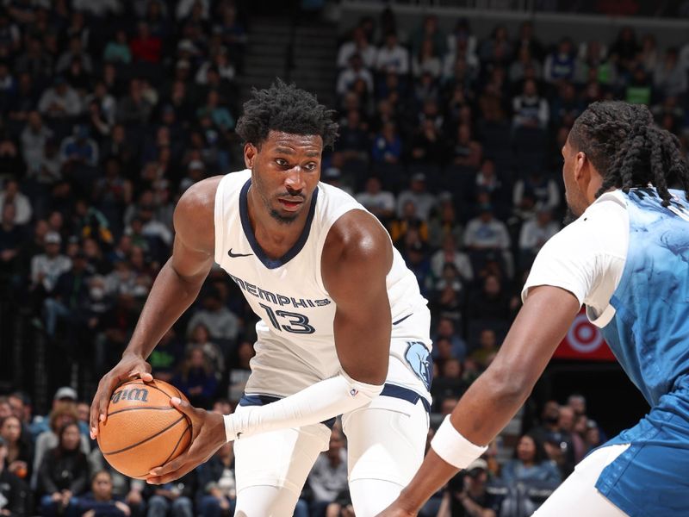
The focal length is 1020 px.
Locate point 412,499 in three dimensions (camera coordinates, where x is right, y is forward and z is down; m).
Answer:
(0.17, 2.54, 0.60)

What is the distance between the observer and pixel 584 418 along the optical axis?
10195mm

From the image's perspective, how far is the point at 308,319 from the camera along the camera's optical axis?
4.05 meters

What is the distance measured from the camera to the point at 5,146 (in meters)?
12.7

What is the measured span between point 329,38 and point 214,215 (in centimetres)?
1239

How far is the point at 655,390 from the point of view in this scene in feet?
8.75

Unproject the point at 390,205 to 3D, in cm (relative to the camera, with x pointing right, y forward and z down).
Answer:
(55, 1220, -63)

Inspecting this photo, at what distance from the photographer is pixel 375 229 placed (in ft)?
12.6

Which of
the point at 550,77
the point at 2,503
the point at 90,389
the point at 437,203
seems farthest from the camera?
the point at 550,77

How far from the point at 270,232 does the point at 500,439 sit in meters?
7.54

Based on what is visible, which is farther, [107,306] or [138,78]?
[138,78]

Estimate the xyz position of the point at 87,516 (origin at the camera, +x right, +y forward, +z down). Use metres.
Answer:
(-2.20, 8.71, 2.21)

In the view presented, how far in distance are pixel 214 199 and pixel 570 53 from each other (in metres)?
11.9

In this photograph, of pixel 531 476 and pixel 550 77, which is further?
pixel 550 77

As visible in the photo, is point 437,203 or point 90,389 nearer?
point 90,389

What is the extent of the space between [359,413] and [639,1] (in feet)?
47.1

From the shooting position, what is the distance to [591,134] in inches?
117

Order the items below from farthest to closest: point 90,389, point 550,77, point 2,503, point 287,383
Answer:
point 550,77 → point 90,389 → point 2,503 → point 287,383

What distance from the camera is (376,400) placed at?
157 inches

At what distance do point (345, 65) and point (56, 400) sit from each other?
7.06m

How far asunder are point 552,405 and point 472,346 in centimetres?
128

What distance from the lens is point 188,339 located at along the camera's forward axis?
10914mm

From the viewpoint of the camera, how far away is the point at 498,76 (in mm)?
14391
